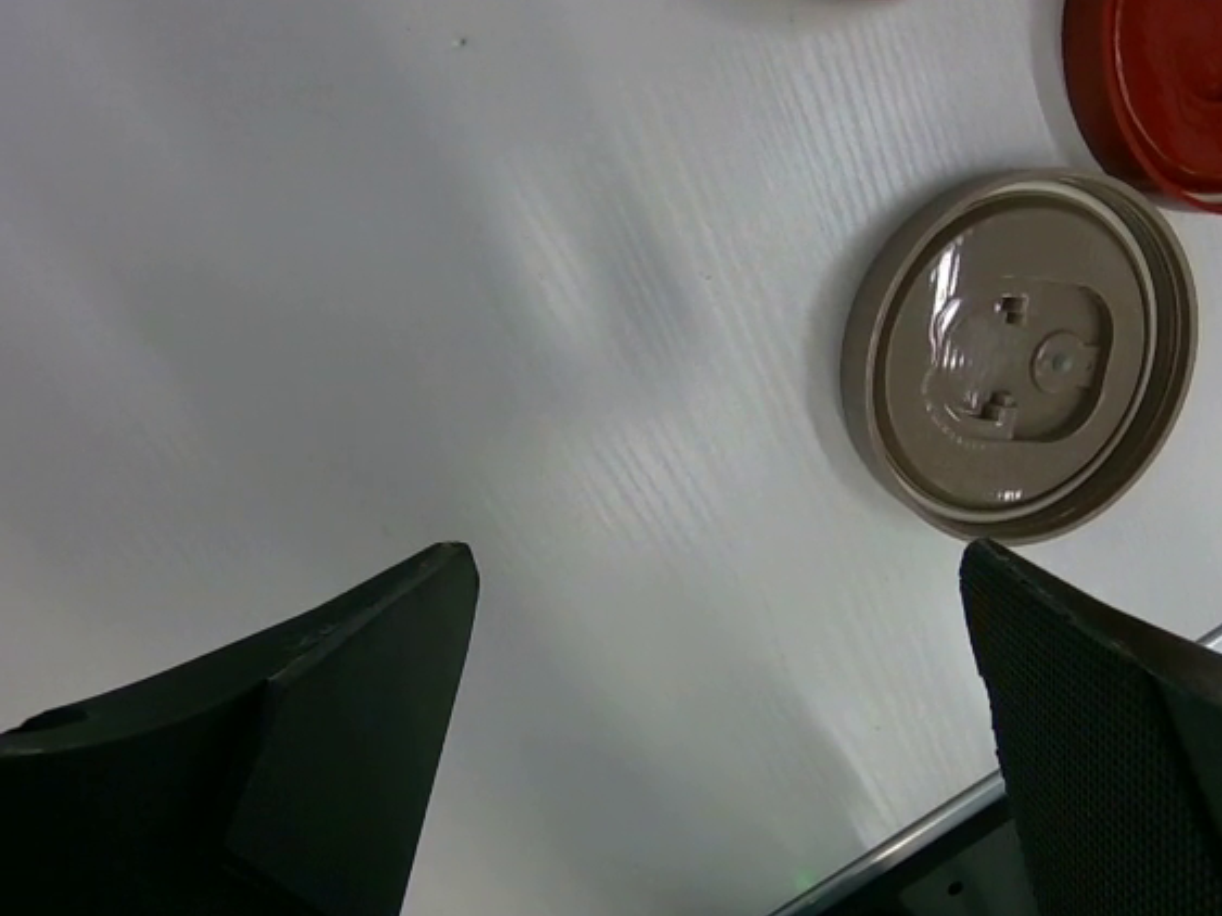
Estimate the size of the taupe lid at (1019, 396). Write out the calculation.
Actual size ≈ 11.5 cm
Edge pixels: (1019, 174), (1019, 539)
Apparent size = 539 - 174 = 365 px
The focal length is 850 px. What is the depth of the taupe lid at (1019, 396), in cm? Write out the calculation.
Depth = focal length · actual size / apparent size = 850 · 11.5 / 365 = 26.8 cm
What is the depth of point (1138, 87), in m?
0.25
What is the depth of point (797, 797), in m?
0.30
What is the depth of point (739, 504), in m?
0.26
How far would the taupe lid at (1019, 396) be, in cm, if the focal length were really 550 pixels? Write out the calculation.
Depth = focal length · actual size / apparent size = 550 · 11.5 / 365 = 17.3 cm
